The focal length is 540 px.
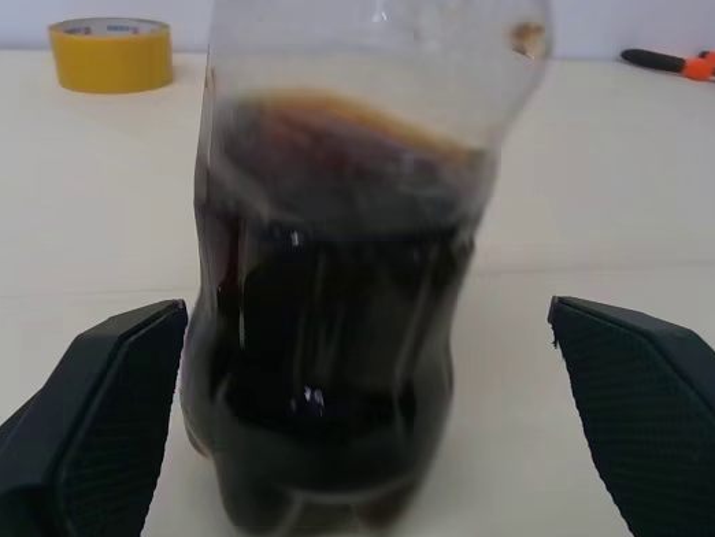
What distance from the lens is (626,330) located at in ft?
0.270

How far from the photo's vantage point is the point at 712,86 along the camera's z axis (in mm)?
556

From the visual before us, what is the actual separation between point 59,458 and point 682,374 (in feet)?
0.250

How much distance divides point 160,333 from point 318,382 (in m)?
0.029

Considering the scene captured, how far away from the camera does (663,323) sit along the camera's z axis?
8.3 centimetres

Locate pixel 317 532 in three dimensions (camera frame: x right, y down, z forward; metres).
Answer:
(-0.009, 0.061, 0.123)

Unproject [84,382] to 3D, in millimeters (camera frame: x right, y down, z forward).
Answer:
(-34, 14, 65)

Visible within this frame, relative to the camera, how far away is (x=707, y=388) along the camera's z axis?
6.9cm

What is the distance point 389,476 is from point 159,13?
1.443ft

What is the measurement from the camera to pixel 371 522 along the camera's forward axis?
12.6 cm

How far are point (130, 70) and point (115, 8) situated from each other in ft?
0.353

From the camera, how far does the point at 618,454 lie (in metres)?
0.083

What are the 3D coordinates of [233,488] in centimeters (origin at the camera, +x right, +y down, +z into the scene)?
(-2.5, 4.5, 10.8)

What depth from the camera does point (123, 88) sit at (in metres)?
0.379

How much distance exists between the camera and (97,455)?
0.205 ft

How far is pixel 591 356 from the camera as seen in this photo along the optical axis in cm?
9.2

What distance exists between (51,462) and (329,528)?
84 mm
